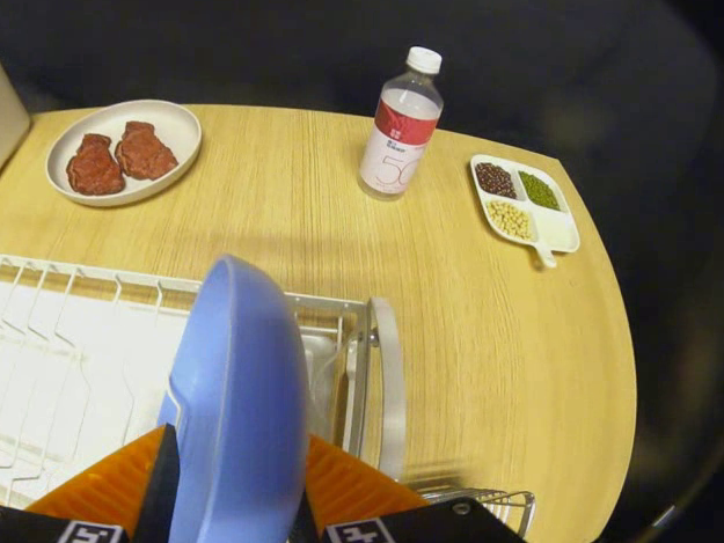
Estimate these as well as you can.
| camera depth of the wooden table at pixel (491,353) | 34.3 centimetres |
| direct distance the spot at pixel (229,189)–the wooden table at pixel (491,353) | 32.4 centimetres |
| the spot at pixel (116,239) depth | 30.7 centimetres |
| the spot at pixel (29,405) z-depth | 19.6 centimetres |
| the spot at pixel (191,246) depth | 32.5 centimetres |
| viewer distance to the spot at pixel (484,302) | 37.1 centimetres |
